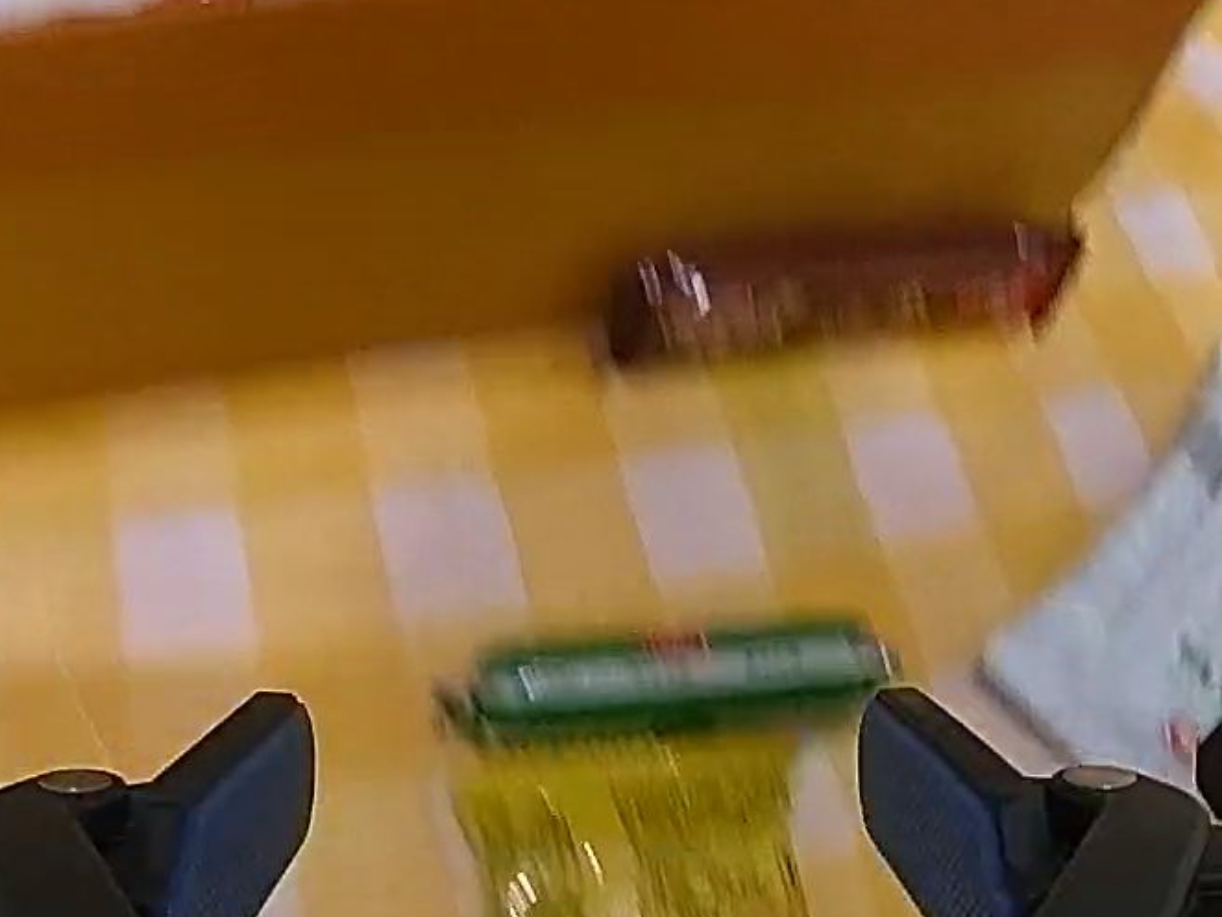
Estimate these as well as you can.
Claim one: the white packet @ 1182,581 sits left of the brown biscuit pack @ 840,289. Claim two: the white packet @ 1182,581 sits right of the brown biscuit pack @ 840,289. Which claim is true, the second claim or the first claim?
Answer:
The second claim.
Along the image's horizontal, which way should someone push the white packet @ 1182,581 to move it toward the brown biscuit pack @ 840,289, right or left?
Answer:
Left.
